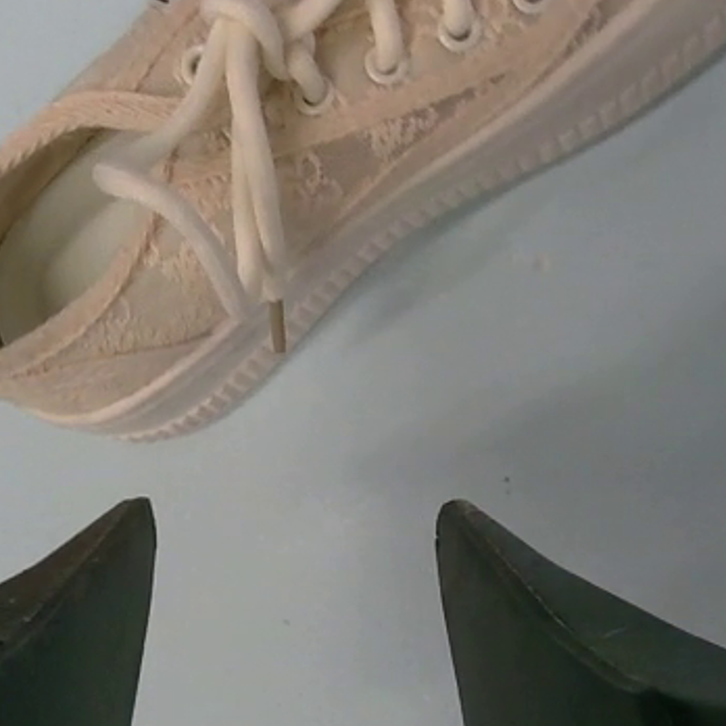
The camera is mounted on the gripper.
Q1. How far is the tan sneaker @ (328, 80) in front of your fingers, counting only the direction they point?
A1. About 8.0 centimetres along the axis.

